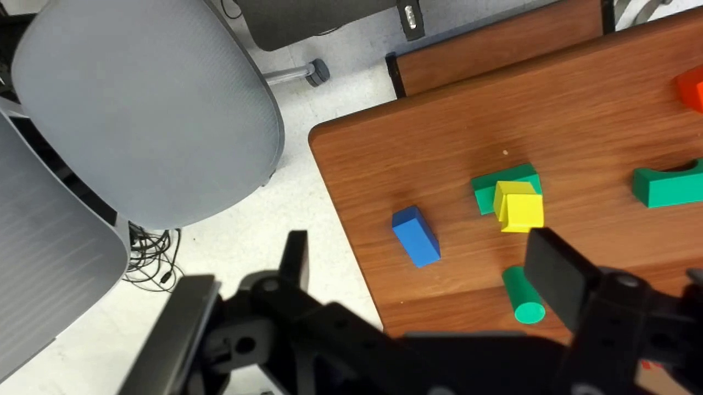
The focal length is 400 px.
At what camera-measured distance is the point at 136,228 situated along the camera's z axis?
158.9cm

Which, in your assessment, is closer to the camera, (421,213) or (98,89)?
(421,213)

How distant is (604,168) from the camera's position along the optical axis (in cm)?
39.8

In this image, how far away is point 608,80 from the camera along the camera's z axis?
14.19 inches

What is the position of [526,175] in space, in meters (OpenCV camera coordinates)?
(0.170, -0.023, 0.391)

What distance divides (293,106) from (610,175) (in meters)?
0.98

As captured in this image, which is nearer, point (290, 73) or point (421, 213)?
point (421, 213)

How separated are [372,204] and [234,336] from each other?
0.36 m

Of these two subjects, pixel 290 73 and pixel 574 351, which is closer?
pixel 574 351

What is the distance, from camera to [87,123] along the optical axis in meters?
0.81

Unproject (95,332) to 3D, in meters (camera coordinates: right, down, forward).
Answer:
(-1.261, 0.660, 1.988)

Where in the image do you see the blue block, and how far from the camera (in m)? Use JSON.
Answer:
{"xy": [416, 238], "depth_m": 0.434}

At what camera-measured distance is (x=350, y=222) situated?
0.47 m

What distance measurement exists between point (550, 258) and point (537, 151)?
296 millimetres

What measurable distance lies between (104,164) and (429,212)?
0.73 m

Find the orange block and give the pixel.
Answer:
[692,88]

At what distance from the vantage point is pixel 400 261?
0.49m

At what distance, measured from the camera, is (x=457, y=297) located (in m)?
0.51

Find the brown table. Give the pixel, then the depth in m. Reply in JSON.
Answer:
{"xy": [598, 104], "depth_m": 0.371}

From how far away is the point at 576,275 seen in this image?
0.397 ft
